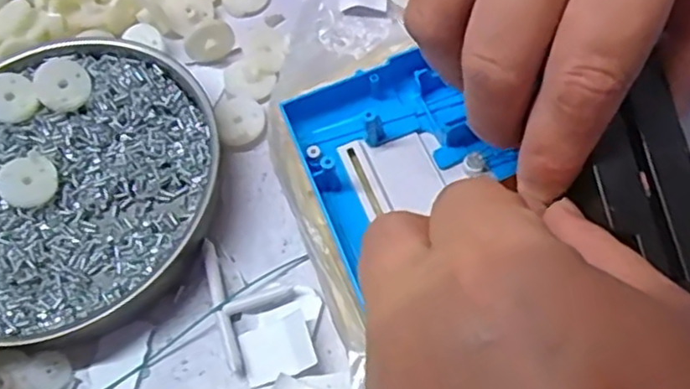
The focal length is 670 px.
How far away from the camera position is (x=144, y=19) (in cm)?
31.4

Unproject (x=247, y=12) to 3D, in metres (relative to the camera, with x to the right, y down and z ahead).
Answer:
(-0.048, -0.089, 0.323)

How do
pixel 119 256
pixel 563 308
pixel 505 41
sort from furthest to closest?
pixel 119 256 → pixel 505 41 → pixel 563 308

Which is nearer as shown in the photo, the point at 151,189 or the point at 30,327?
the point at 30,327

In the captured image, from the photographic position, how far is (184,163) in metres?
0.281

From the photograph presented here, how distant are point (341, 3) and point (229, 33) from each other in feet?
0.181

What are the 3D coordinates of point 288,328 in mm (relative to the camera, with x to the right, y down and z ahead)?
(-20, 48, 241)

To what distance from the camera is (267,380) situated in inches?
9.35

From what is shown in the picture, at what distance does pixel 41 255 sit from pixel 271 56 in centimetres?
13.0

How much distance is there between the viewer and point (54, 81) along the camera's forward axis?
288 millimetres

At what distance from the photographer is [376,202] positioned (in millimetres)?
237

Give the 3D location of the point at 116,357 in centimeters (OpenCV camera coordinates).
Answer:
(-8.6, 6.1, 24.8)

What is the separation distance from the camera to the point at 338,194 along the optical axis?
233 millimetres

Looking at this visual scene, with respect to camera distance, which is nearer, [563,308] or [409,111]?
[563,308]

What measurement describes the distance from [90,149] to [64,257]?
1.91 inches

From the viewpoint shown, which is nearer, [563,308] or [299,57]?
[563,308]

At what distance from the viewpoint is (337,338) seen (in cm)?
24.3

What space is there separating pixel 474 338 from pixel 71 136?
0.729 ft

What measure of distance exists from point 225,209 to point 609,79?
0.551ft

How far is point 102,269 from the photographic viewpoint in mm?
265

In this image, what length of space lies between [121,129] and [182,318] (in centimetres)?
9.0

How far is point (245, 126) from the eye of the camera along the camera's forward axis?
0.934 ft

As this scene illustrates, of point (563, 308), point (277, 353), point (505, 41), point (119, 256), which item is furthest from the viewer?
point (119, 256)
